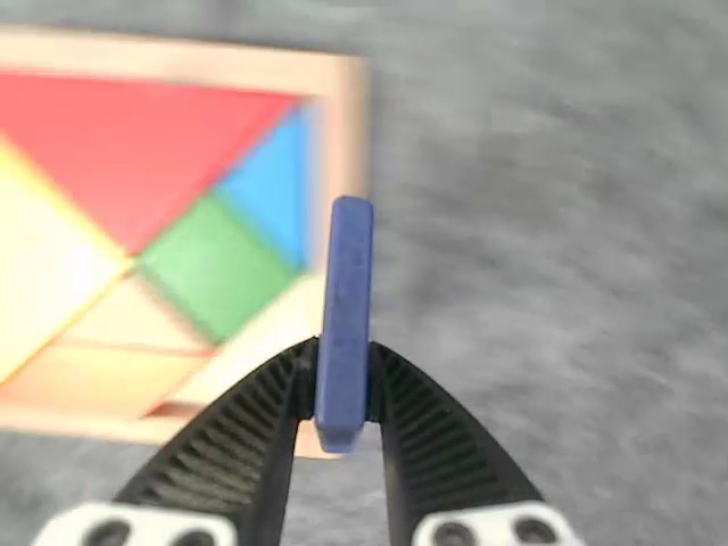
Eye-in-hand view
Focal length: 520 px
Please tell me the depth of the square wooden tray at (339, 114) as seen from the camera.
I'd say 0.135 meters.
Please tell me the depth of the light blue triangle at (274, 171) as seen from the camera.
I'd say 0.140 meters.
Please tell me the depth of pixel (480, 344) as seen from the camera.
I'd say 0.166 meters.
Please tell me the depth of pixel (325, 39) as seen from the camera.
I'd say 0.138 meters.
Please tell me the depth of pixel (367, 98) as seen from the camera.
I'd say 0.142 meters.
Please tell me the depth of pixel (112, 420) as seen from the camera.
I'd say 0.165 meters.
